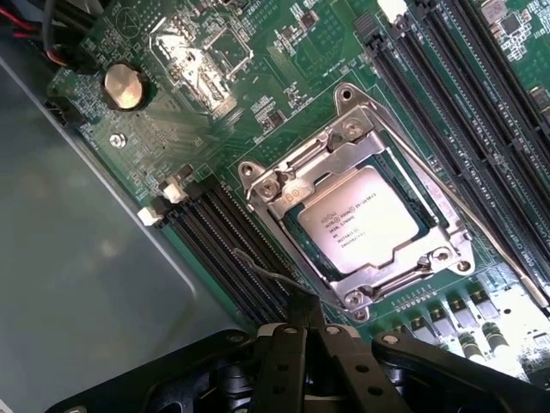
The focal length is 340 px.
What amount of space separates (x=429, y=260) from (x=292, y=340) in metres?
0.084

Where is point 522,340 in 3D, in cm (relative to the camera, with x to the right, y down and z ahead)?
(11.9, 6.3, 16.1)

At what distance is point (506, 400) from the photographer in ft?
0.234

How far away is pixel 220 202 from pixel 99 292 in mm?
66

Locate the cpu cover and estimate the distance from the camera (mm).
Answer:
[337,154], 143 mm

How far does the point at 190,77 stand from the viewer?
0.502ft

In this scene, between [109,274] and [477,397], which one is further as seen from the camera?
[109,274]

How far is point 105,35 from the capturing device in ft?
0.507

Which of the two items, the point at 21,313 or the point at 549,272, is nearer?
the point at 21,313

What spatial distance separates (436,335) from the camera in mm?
168

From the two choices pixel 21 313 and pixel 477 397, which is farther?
pixel 21 313

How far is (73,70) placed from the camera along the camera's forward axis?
0.491ft

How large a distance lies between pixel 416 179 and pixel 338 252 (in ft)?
0.155

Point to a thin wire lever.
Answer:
[261, 268]

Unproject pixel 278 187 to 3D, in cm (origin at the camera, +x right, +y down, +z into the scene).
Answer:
(0.2, -1.1, 15.5)

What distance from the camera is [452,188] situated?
14.2 cm

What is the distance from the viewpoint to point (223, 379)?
0.321ft

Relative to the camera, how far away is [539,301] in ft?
0.490

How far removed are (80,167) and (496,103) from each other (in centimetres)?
18.7
